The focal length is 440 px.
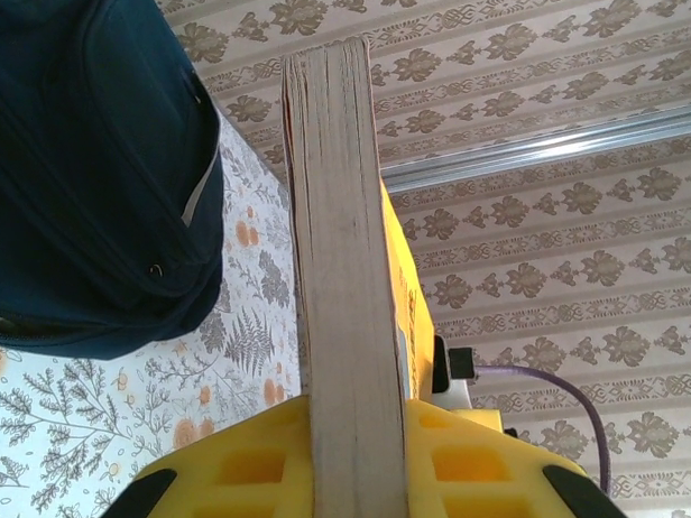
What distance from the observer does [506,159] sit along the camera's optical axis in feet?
2.876

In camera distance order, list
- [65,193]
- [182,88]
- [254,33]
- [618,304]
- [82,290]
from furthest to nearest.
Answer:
[618,304] → [254,33] → [182,88] → [82,290] → [65,193]

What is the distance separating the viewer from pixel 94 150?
8.37 inches

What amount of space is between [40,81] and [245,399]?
460 mm

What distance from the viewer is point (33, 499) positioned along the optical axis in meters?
0.278

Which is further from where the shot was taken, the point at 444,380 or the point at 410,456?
the point at 444,380

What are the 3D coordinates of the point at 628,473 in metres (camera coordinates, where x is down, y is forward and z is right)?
(0.341, 0.681, 0.450)

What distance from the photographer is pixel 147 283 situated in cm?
27.0

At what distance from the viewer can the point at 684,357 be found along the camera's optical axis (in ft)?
2.326

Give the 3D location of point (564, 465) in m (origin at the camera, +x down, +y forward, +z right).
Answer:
(0.030, 0.062, 0.032)

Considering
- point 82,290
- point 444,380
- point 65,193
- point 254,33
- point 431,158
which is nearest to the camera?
point 65,193

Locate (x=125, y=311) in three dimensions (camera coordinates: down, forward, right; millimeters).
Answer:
(34, 282, -142)

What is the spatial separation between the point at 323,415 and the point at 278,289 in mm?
705

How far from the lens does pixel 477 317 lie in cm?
81.2

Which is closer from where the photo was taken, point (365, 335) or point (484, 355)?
point (365, 335)

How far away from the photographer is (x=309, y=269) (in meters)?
0.067

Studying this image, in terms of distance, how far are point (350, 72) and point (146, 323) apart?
272 millimetres

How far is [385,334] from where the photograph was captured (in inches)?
2.55

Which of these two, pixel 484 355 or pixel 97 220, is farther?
pixel 484 355

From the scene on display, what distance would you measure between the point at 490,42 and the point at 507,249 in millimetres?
378

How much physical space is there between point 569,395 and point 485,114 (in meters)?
0.509

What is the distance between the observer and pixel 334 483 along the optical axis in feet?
0.198

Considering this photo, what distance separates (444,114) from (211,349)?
21.62 inches
